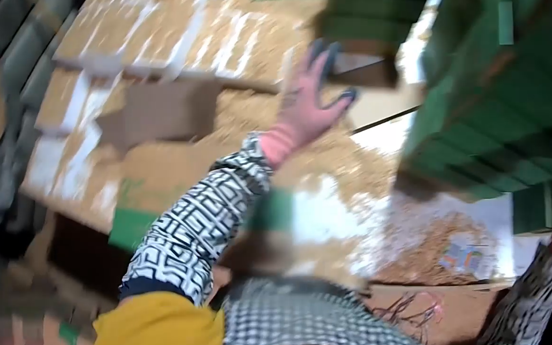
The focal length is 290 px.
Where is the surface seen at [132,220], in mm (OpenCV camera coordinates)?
(-347, 123, 639)

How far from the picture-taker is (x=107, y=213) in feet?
2.348

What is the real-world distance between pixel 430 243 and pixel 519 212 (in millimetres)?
306

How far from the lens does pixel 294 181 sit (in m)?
0.714

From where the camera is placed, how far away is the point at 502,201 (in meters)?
0.684

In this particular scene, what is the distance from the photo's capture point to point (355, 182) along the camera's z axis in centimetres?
71.2

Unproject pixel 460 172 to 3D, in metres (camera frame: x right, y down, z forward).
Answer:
(0.391, 0.010, 0.531)

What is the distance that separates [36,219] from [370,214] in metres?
1.867

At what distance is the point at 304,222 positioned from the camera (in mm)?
695

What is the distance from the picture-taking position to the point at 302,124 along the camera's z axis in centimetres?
36.7

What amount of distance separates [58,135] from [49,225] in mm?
1032

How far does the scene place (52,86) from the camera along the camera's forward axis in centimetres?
77.5

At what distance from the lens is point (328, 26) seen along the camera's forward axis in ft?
2.339

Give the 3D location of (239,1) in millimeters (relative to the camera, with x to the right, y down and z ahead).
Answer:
(-139, -607, 902)

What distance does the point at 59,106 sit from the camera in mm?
782

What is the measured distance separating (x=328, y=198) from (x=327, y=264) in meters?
0.163
